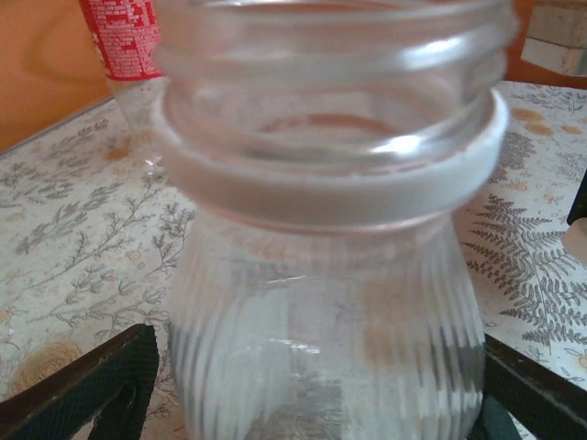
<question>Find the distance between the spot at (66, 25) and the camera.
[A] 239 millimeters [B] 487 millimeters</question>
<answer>[B] 487 millimeters</answer>
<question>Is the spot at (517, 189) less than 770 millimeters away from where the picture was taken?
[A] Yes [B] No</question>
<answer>[A] Yes</answer>
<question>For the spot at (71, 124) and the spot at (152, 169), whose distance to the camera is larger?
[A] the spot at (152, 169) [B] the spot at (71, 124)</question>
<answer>[B] the spot at (71, 124)</answer>
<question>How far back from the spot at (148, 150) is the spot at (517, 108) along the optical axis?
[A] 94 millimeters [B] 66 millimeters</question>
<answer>[A] 94 millimeters</answer>
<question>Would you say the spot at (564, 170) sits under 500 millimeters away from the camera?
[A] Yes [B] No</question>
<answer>[A] Yes</answer>
